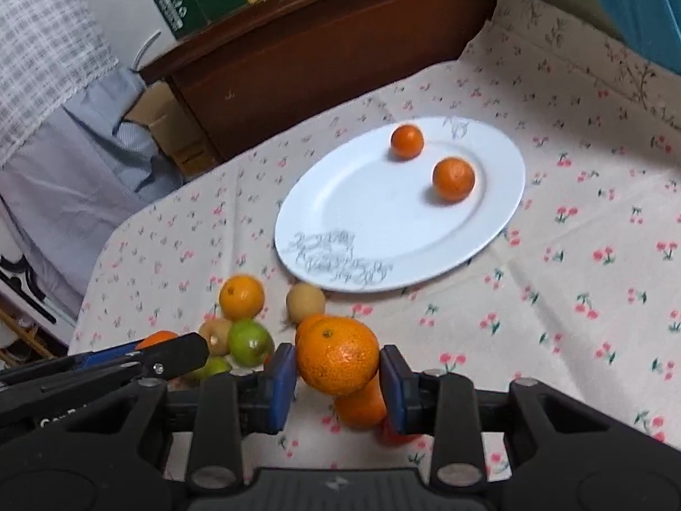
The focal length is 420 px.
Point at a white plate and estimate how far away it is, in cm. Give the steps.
Pixel: (364, 221)
Endpoints: (276, 248), (523, 161)
Span in pixels = √((523 − 276)² + (248 − 161)²) = 262 px
Physical span ≈ 20.1 cm
Distance = focal length × physical span ÷ span in pixels = 420 × 20.1 ÷ 262 = 32.2 cm
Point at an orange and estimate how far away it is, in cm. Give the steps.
Pixel: (336, 350)
Endpoints: (337, 317), (337, 396)
Span in pixels = 396 − 317 = 79 px
Physical span ≈ 2.8 cm
Distance = focal length × physical span ÷ span in pixels = 420 × 2.8 ÷ 79 = 14.9 cm
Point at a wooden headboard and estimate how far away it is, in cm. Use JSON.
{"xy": [361, 23], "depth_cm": 45.2}
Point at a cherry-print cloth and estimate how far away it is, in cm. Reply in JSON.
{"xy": [636, 282], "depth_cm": 19.3}
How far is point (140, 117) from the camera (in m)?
0.69
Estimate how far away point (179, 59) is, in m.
0.47
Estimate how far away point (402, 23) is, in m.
0.45
